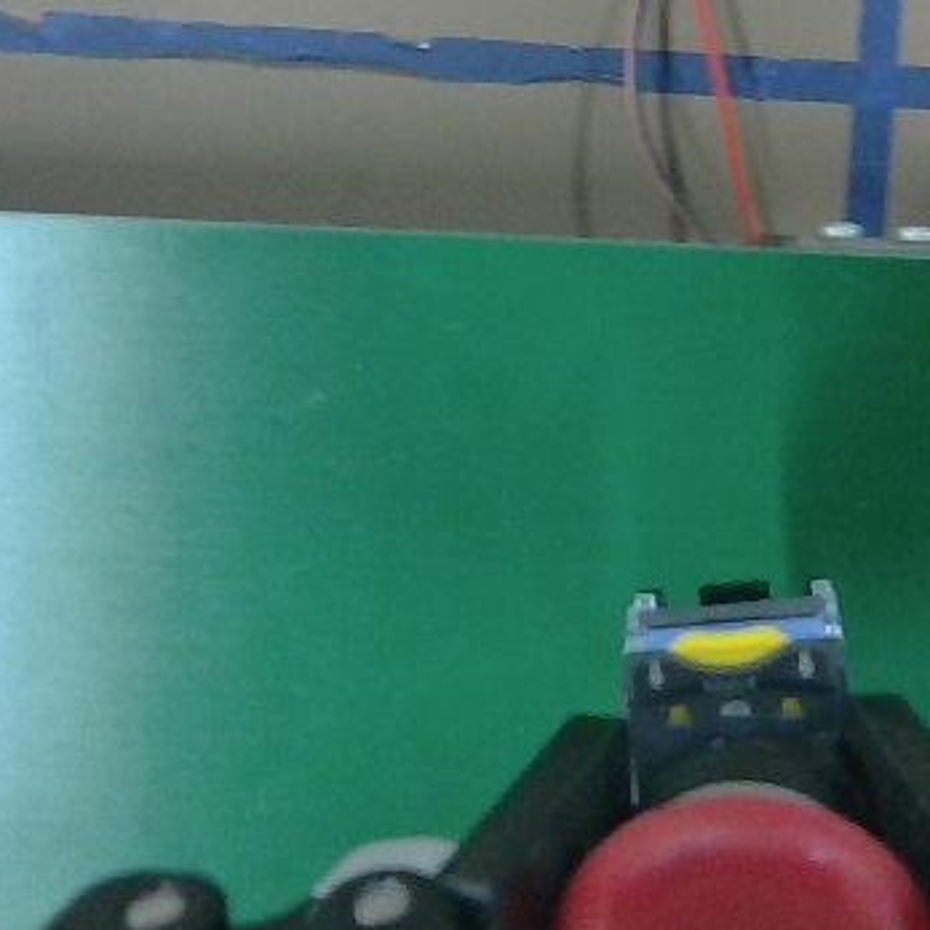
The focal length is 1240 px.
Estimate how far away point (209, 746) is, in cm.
23.0
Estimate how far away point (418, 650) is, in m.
0.23
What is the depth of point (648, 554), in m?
0.23
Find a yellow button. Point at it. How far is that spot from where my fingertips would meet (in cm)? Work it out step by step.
Where the fingertips would meet: pixel (730, 774), depth ≈ 16.0 cm
Yellow button: pixel (717, 650), depth ≈ 15.0 cm
Forward = object depth − fingertip depth = 15.0 − 16.0 = -1.0 cm
Right of the fingertips ≈ -0.2 cm
Down from the fingertips ≈ -1.9 cm
Distance = √(forward² + right² + down²) = √((-1.0)² + (-0.2)² + (-1.9)²) = 2.2 cm
